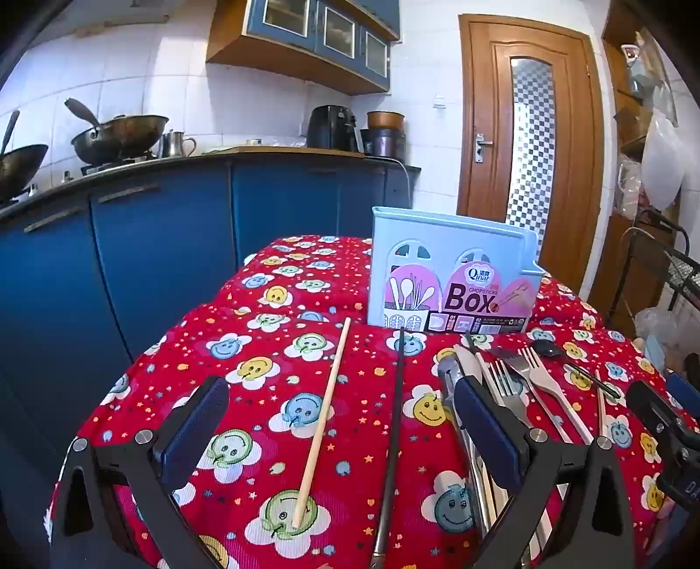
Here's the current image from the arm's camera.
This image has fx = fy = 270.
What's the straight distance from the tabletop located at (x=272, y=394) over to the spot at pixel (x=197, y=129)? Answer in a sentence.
I get 120.2 centimeters.

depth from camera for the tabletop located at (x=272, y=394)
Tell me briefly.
17.7 centimeters from the camera.

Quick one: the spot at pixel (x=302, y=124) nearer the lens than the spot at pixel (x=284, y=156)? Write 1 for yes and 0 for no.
0

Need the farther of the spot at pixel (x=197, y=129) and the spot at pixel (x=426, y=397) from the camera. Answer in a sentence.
The spot at pixel (x=197, y=129) is further.

